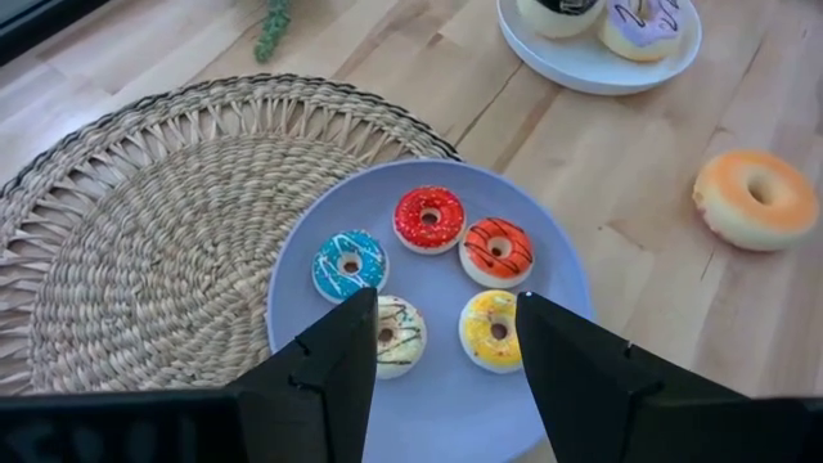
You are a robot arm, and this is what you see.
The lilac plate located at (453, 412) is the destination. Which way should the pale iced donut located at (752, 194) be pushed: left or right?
Left

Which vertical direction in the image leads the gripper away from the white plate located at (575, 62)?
Down

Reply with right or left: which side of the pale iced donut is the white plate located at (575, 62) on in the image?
Left

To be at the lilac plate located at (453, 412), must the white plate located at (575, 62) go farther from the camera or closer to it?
Closer

